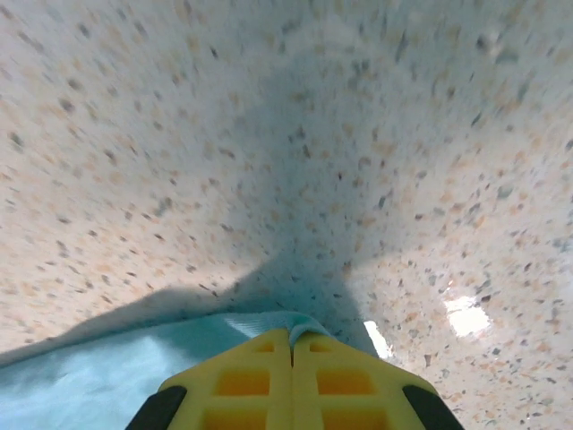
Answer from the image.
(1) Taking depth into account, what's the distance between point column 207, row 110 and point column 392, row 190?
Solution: 5.6 cm
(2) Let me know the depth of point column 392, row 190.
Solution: 9.9 cm
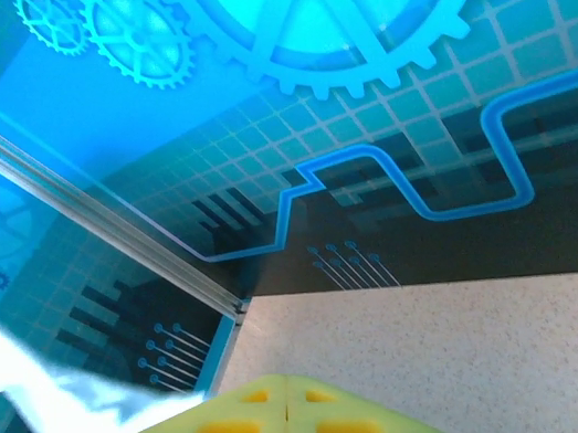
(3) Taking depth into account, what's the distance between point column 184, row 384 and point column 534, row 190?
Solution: 73.6 cm
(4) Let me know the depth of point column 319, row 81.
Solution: 42.5 cm
